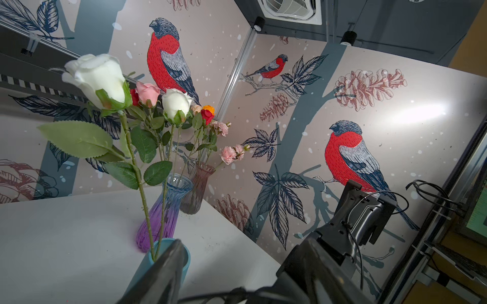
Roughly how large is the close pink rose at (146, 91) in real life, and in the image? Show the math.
Physical span ≈ 5.0 cm
Edges: (142, 103), (149, 83)
Span in pixels = √((149 − 142)² + (103 − 83)²) = 21 px
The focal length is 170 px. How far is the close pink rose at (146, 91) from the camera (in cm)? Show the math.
Distance = focal length × physical span / span in pixels = 170 × 5.0 / 21 = 40.5 cm
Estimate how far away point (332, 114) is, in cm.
75.1
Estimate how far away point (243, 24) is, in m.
0.939
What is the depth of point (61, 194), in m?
0.579
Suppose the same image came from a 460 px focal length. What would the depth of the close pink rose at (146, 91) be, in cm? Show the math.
Distance = focal length × physical span / span in pixels = 460 × 5.0 / 21 = 109.5 cm
